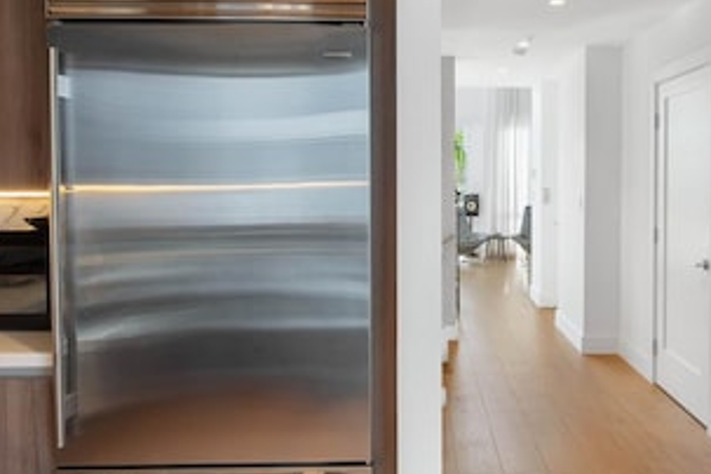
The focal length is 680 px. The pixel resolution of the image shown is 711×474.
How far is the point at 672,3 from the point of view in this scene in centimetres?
384

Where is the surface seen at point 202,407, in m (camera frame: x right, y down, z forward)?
(-0.44, 0.50, 2.12)

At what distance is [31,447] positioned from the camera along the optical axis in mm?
2287

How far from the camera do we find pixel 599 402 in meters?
4.30

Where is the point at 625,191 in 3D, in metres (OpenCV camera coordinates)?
(2.17, -0.37, 5.18)

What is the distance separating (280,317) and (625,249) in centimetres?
395

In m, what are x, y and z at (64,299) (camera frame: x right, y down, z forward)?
(-0.83, 0.17, 2.11)

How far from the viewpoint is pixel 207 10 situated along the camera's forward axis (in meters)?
2.01

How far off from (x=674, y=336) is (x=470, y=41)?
2.61 metres

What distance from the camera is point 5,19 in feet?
8.05

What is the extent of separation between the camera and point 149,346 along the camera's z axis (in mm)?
2107

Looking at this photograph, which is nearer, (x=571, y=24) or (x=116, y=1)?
(x=116, y=1)

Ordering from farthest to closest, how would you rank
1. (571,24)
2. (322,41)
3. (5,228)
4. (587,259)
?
(587,259)
(571,24)
(5,228)
(322,41)

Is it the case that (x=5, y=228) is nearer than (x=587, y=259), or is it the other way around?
(x=5, y=228)

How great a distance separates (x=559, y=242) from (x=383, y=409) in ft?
16.2

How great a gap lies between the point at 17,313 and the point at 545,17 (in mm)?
3448

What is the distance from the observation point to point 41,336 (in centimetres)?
247

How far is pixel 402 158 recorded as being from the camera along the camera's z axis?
2001mm

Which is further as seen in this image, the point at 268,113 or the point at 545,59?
the point at 545,59

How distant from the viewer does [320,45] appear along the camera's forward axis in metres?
1.97

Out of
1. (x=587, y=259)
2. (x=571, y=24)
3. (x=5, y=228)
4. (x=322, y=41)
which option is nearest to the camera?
(x=322, y=41)

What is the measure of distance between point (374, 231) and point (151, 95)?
0.76m

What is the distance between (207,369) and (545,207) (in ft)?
19.7
